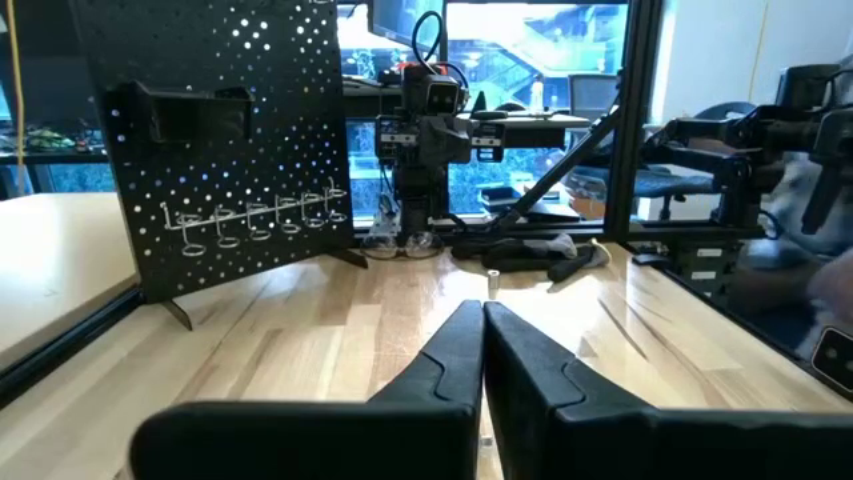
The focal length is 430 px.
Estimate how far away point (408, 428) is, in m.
0.036
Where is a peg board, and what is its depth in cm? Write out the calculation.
Position in the image: (193, 46)
Edges: (108, 152), (342, 94)
Apparent size = sqrt((342 - 108)^2 + (152 - 94)^2) = 241 px
True size ≈ 29.1 cm
Depth = focal length * true size / apparent size = 430 * 29.1 / 241 = 51.9 cm
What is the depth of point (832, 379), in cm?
37.6
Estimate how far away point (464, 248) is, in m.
0.702
